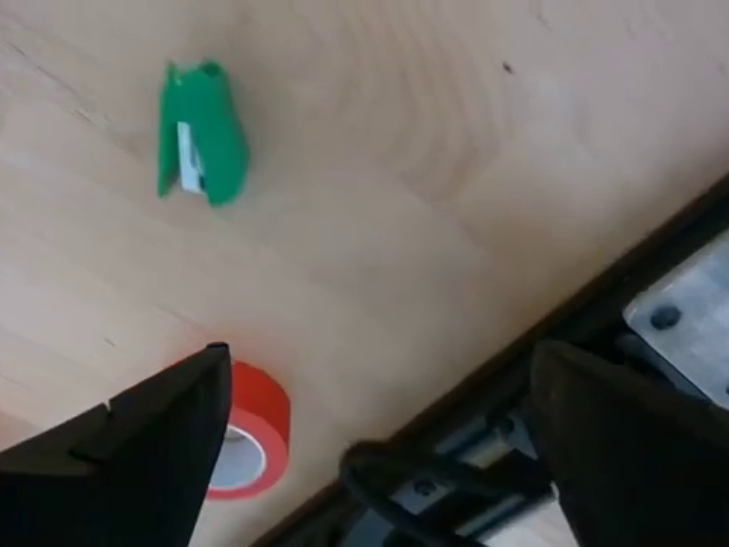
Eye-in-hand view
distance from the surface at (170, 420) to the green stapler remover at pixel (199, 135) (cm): 9
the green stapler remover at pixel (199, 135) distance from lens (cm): 13
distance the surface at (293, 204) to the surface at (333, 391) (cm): 9
